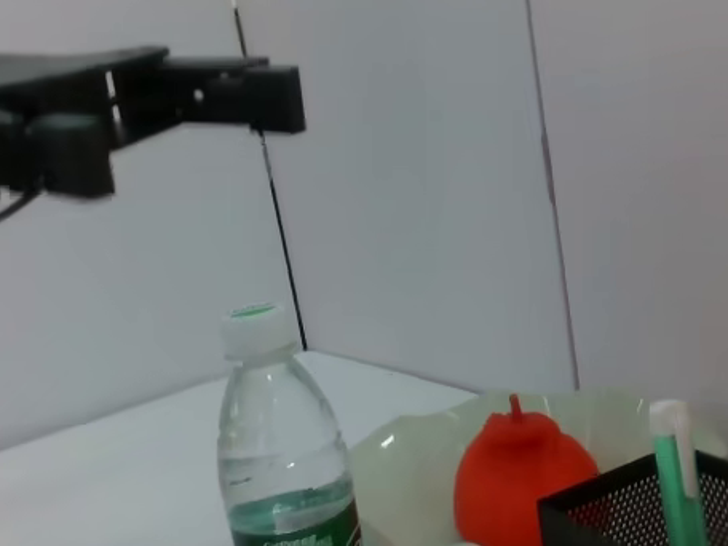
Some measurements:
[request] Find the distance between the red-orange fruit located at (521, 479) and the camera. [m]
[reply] 0.515
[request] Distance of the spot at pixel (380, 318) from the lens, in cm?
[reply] 89.8
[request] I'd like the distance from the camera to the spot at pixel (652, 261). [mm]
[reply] 603
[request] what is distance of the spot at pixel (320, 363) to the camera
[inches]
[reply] 38.4
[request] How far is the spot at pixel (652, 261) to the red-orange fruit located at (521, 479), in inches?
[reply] 7.0
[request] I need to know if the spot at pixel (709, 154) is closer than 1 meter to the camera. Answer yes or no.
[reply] Yes.
